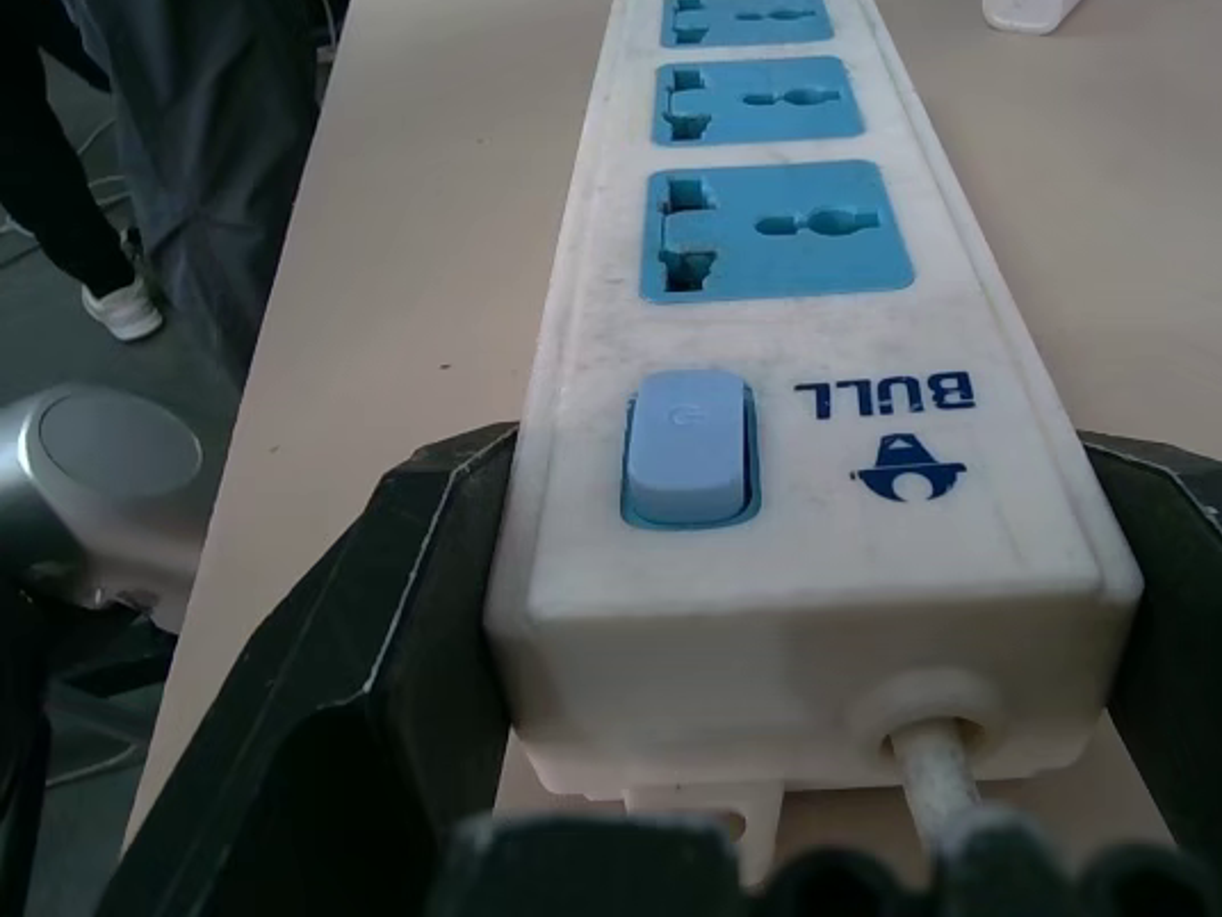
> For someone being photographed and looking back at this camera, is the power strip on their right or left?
left
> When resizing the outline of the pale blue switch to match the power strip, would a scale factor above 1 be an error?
no
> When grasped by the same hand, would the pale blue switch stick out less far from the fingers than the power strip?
yes
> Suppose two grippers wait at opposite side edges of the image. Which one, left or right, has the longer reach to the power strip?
left
